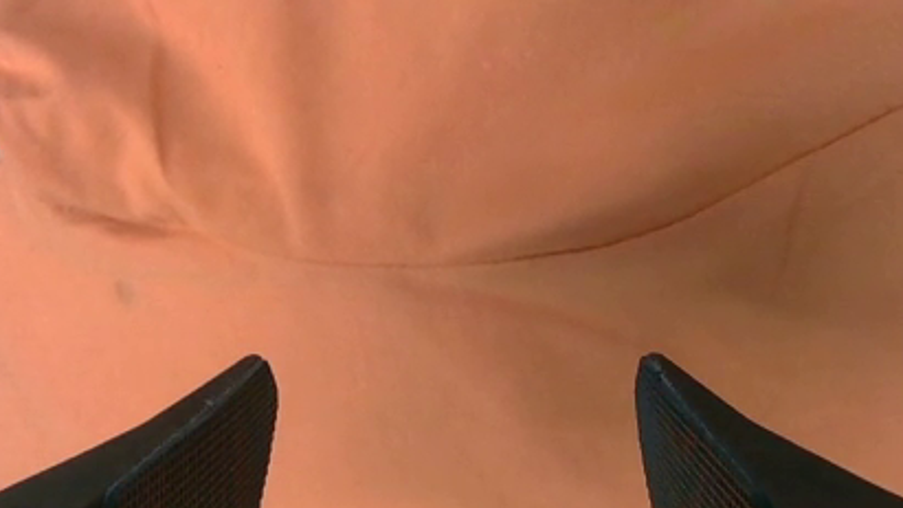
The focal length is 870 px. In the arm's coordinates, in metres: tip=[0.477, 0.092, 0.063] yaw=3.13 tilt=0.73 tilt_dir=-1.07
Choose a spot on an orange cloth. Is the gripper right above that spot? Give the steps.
Orange cloth: at (451, 73)
Spot straight below the gripper: (541, 300)
Gap right in the image ≈ -0.020 m
Gap up in the image ≈ 0.049 m
Image right, in the arm's axes = (cos(yaw), sin(yaw)) = (cos(3.13), sin(3.13)) = (-1.000, 0.012)
Image up, in the arm's axes = (-sin(yaw), cos(yaw)) = (-0.012, -1.000)
Move = gap right × image right + gap up × image up = -0.020 × (-1.000, 0.012) + 0.049 × (-0.012, -1.000) = (0.019, -0.049) m
New position = tip + move = (0.477, 0.092) + (0.019, -0.049) = (0.496, 0.043) m
Distance to move = √(0.019² + (-0.049)²) = 0.053 m
Lined up (within 0.02 m)? 0.053 ≥ 0.02, so no
